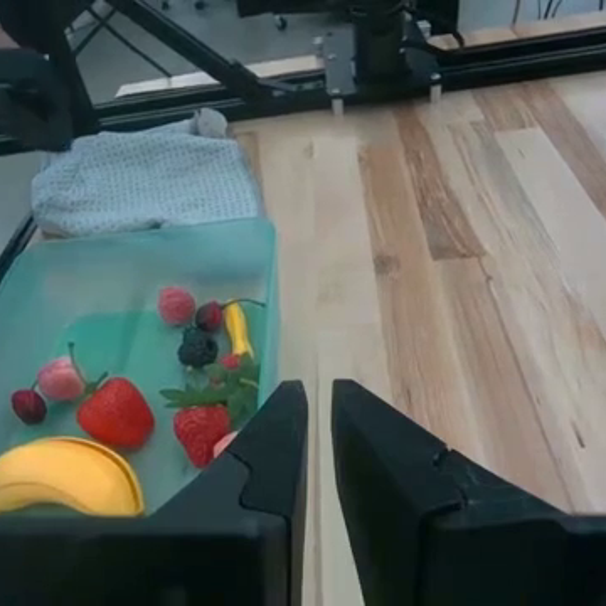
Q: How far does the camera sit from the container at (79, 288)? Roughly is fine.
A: 42 cm
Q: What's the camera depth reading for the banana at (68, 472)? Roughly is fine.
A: 29 cm
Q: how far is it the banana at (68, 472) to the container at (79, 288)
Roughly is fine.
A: 17 cm
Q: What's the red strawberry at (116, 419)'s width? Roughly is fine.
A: 4 cm
